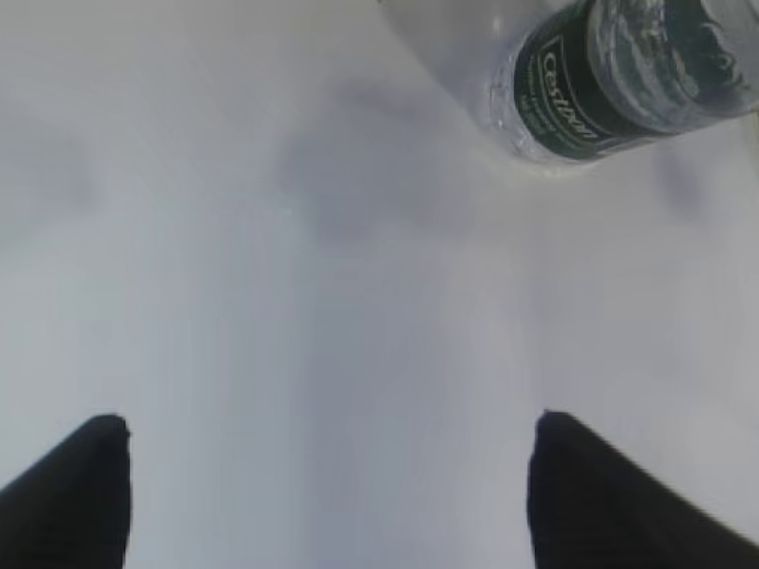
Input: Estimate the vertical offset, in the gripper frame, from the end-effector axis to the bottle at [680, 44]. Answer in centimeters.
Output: 5.8 up
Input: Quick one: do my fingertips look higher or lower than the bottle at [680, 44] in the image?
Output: Lower
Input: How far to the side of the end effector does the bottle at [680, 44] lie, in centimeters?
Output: 9.8 to the right
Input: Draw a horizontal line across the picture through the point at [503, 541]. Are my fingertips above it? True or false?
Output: True
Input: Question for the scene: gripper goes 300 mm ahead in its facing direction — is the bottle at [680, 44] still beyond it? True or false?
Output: False
